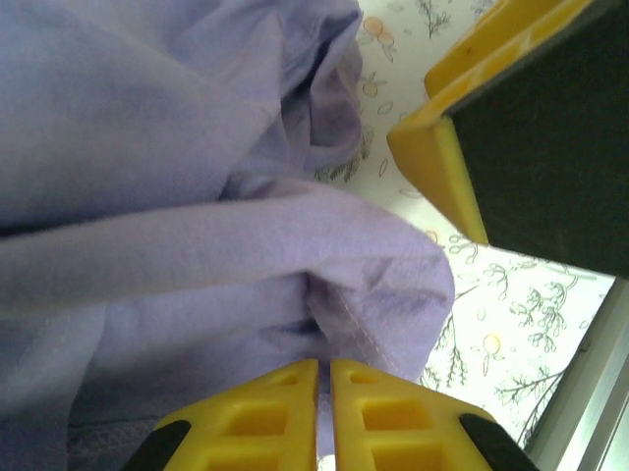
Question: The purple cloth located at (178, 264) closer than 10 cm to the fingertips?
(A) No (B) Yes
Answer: B

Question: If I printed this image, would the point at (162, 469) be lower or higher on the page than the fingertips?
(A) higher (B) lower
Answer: B

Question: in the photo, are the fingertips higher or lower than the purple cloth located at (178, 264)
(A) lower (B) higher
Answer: A

